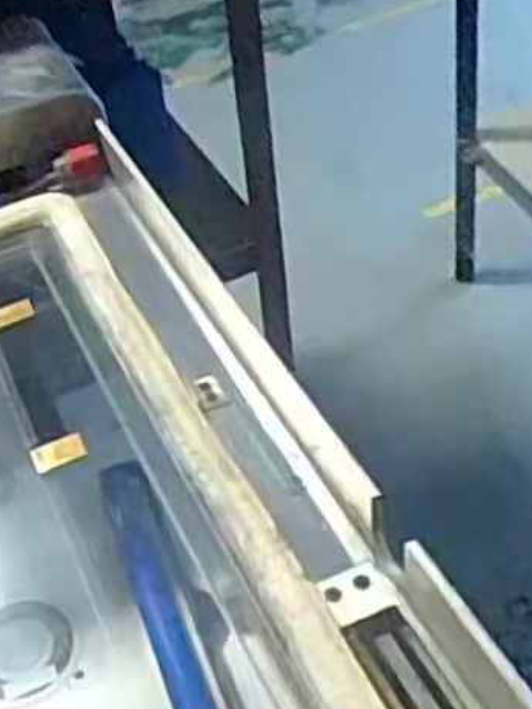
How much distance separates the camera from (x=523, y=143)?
6.299 feet

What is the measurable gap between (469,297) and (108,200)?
4.407 feet

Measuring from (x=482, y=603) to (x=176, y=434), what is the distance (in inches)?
47.07

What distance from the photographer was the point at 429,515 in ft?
5.930

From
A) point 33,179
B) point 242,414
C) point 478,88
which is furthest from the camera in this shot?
point 478,88

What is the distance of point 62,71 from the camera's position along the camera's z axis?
2.831ft

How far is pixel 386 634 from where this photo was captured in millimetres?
530

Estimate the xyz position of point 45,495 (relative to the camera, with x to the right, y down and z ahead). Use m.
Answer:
(-0.128, 0.082, 0.624)

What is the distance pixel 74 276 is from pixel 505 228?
154.2 centimetres

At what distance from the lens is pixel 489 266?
2171 millimetres

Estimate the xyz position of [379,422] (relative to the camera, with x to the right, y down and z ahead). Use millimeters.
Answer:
(192, 114, 1898)

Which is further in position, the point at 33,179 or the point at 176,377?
the point at 33,179

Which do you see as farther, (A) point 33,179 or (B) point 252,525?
(A) point 33,179

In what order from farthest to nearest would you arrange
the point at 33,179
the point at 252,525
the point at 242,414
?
the point at 33,179
the point at 242,414
the point at 252,525

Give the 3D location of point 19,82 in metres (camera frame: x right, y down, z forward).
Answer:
(-0.199, -0.220, 0.851)

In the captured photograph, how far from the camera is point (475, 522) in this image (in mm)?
1796

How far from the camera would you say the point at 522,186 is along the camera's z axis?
189.3 centimetres

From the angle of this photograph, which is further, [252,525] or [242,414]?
[242,414]

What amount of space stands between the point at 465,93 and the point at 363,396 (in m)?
0.583

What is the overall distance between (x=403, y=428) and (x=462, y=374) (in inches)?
6.20

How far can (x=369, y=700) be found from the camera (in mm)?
499

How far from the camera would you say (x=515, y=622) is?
66.45 inches

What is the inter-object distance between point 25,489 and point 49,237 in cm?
22.8
